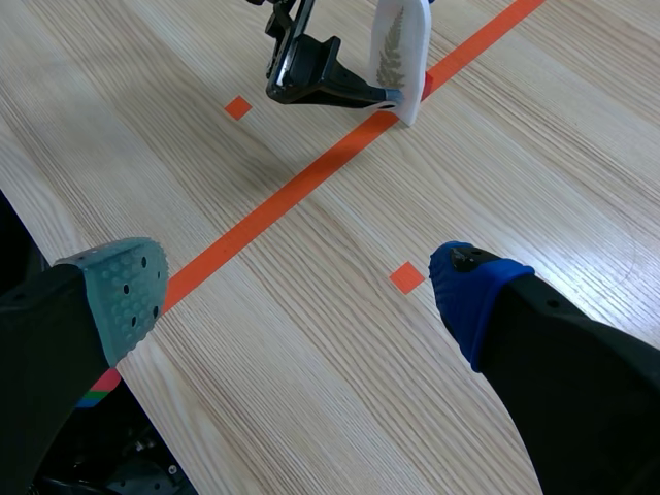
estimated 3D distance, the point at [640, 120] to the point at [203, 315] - 40.1 centimetres
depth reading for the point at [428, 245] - 31.9 centimetres
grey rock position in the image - Not visible
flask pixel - Not found
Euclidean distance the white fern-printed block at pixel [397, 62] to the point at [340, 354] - 22.1 centimetres
